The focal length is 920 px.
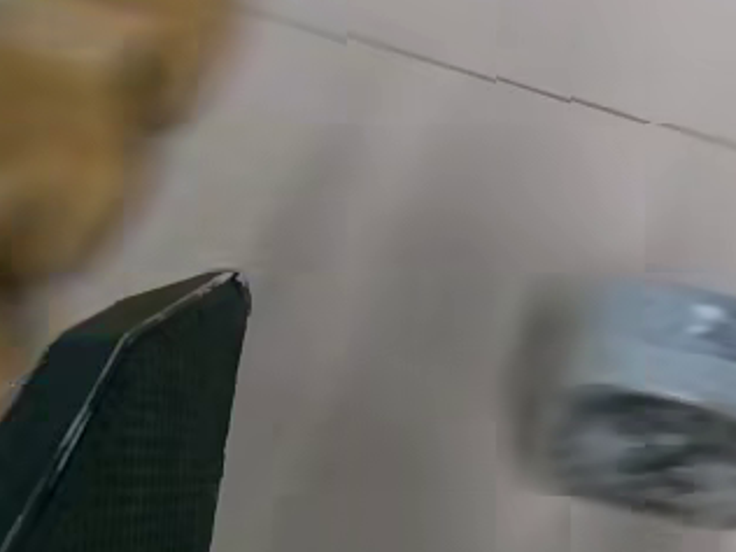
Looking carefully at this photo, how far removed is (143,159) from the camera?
208 millimetres

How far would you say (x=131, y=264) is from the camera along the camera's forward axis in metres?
0.194

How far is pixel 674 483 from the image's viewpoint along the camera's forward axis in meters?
0.151

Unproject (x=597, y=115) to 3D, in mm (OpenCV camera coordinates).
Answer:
(58, -41, 226)

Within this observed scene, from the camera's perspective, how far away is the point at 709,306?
0.476 ft

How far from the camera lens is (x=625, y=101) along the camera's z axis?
0.753 feet

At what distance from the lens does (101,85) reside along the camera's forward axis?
172mm

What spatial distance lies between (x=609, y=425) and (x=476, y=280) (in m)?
0.057

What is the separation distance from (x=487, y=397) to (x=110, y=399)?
0.386 feet

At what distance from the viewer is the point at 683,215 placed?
20.9cm

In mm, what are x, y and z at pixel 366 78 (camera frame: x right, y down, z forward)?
(0, -49, 225)

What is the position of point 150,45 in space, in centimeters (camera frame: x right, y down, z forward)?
(-4.1, -4.5, 18.1)

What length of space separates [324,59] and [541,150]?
58 millimetres

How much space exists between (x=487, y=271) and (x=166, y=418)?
0.408 ft

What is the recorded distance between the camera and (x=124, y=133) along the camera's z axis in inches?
7.14

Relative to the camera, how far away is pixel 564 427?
15.1 centimetres

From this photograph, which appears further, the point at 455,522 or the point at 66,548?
the point at 455,522

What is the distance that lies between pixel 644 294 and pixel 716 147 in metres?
0.094

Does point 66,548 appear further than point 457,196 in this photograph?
No

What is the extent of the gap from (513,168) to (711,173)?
0.050 metres
